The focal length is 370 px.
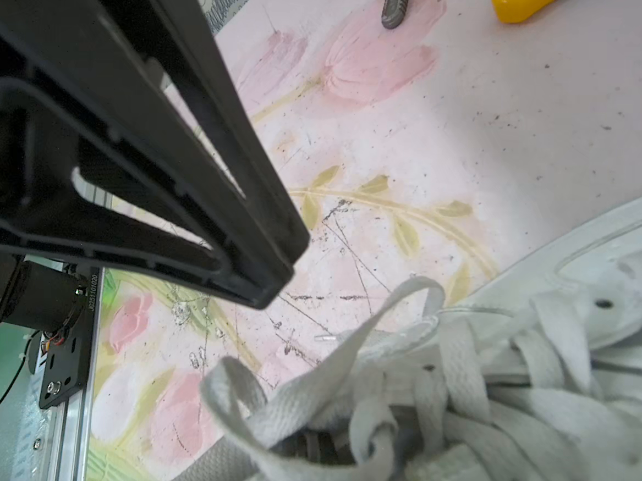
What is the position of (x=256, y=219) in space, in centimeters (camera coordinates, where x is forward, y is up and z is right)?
(8.4, 0.5, -1.5)

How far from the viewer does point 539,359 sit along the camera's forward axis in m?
0.09

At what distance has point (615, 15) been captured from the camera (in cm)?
20.4

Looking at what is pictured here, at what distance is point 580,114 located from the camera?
0.20 metres

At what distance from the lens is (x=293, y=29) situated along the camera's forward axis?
15.08 inches

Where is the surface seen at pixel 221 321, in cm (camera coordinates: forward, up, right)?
(28.4, -5.9, -7.8)

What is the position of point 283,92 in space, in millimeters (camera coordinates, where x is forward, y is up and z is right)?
(353, 133, -37)

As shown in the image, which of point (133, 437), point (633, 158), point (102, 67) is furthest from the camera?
point (133, 437)

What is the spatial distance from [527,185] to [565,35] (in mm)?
89

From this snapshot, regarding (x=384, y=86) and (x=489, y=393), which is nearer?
(x=489, y=393)

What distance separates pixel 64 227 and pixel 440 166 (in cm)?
19.9

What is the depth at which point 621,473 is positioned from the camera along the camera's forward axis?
79 millimetres

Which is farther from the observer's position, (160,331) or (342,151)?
(160,331)

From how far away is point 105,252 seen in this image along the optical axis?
3.62 inches

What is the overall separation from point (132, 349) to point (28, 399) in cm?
18.7

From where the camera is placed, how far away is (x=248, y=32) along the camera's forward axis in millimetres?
438

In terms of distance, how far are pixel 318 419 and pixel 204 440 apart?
0.663ft

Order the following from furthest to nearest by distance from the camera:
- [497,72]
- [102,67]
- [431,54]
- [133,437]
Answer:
[133,437]
[431,54]
[497,72]
[102,67]

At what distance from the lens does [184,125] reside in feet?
0.25

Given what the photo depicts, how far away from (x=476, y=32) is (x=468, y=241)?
0.14m

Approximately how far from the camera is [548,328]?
9.8 centimetres

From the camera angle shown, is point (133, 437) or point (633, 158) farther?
point (133, 437)

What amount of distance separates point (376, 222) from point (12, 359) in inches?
20.37
